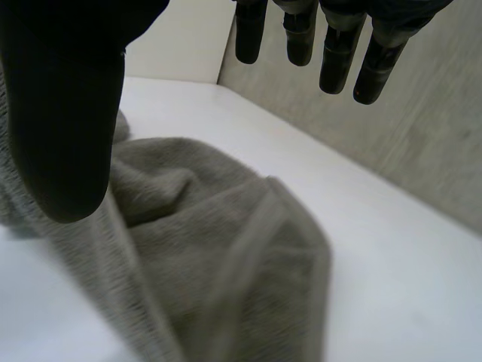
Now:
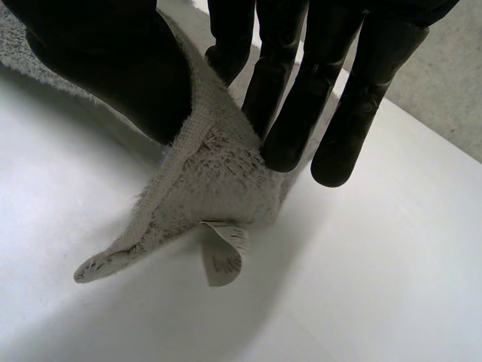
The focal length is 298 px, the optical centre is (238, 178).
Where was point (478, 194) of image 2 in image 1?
out of view
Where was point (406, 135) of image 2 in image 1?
out of view
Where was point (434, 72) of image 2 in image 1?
out of view
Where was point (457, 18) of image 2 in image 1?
out of view
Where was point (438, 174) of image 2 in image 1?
out of view
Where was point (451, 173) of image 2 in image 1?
out of view
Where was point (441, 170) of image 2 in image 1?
out of view
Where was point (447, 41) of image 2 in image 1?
out of view
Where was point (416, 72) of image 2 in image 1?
out of view
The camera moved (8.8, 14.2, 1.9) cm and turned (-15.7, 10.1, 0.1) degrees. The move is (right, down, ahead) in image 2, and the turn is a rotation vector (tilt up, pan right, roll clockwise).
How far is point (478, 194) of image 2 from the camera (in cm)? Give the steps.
Same point in image 1: out of view, so can't triangulate
Estimated depth ≈ 40.0 cm
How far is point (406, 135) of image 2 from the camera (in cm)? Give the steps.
Same point in image 1: out of view, so can't triangulate
Estimated depth ≈ 45.7 cm
